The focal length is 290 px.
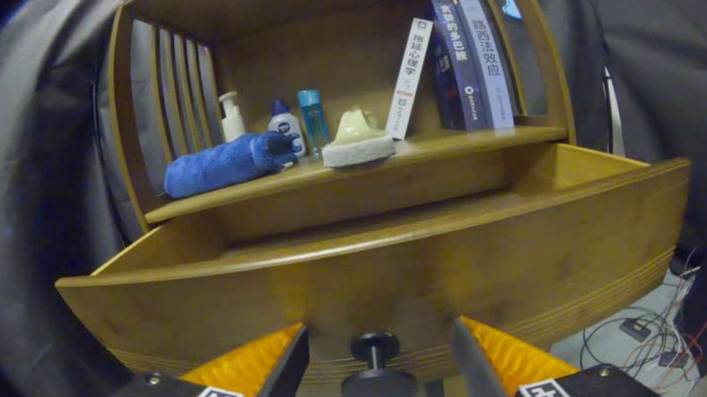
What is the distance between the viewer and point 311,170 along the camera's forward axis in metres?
0.308

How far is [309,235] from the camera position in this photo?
43.5 centimetres

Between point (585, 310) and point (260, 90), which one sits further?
point (260, 90)

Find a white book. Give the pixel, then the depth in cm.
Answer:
(411, 77), 42.9 cm

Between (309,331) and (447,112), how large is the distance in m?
0.491

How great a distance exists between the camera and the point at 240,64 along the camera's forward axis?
575mm

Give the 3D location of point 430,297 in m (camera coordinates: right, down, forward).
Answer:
(0.040, 0.060, 0.143)

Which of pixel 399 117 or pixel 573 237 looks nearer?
pixel 573 237

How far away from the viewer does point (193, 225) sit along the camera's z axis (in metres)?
0.384

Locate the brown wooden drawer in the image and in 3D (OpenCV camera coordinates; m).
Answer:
(382, 274), at (0.014, 0.043, 0.139)

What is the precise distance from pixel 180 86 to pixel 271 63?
0.727ft

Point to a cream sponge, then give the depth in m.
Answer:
[357, 145], 0.269 m

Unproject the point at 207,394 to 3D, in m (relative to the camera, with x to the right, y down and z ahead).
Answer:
(-0.047, 0.067, 0.062)

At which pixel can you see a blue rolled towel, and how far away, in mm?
(224, 162), 342 mm

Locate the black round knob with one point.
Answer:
(377, 367)

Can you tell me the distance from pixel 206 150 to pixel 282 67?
0.328m

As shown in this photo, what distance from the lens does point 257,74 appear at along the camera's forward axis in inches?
22.95

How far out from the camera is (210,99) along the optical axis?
0.546 meters

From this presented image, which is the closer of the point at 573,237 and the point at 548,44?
the point at 573,237

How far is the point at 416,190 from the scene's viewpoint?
1.436 ft

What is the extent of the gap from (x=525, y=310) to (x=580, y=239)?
0.201 ft

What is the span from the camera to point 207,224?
0.420 metres
